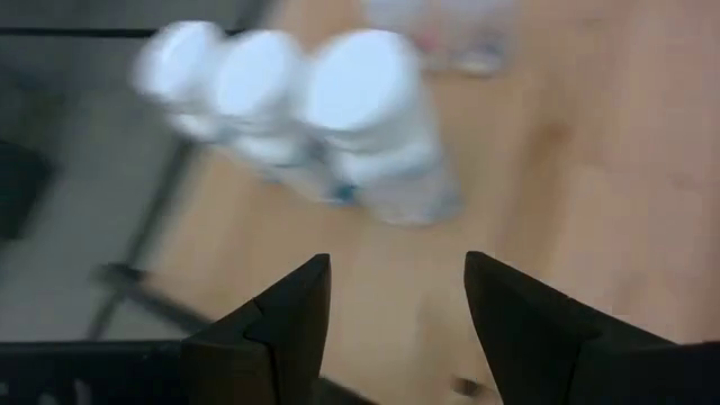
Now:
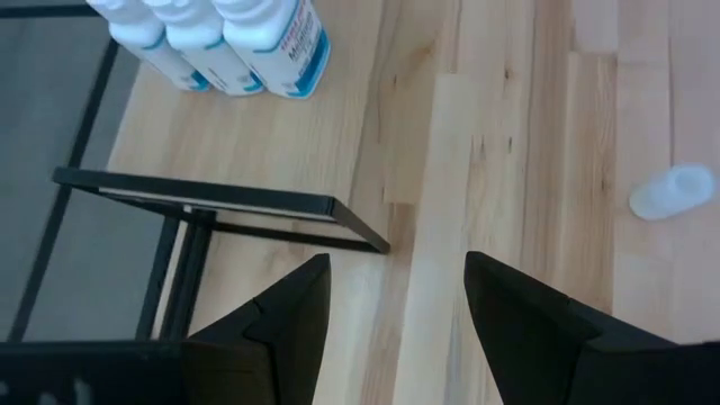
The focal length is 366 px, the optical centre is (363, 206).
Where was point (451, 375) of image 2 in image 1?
out of view
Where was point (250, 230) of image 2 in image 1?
hidden
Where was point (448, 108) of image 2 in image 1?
[583, 210]
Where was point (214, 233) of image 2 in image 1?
hidden
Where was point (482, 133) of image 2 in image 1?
[632, 254]
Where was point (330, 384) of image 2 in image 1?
out of view
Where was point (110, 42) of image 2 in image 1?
hidden
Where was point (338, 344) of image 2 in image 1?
out of view
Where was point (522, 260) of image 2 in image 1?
out of view
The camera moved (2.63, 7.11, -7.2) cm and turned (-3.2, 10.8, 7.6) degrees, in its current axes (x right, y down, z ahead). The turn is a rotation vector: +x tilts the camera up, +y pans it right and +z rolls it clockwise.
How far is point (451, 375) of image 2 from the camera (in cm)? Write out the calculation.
Same point in image 1: out of view, so can't triangulate
Depth by eye ≈ 32.4 cm
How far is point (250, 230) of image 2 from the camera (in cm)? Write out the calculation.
Same point in image 1: hidden, so can't triangulate
Depth by eye ≈ 40.2 cm
